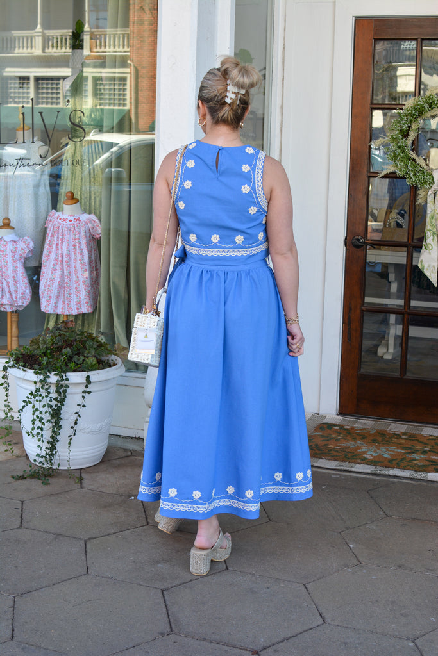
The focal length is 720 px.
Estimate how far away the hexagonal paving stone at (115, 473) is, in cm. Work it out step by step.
Edge pixels: (81, 474), (140, 474)
Actual size ≈ 28.1 cm
Apparent size = 140 - 81 = 59 px
Distance from the camera = focal length × actual size / apparent size = 720 × 28.1 / 59 = 342.9 cm
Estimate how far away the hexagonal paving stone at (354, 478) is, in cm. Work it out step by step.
Edge pixels: (313, 483), (388, 480)
Actual size ≈ 36.2 cm
Apparent size = √((388 - 313)² + (483 - 480)²) = 75 px
Distance from the camera = focal length × actual size / apparent size = 720 × 36.2 / 75 = 347.5 cm
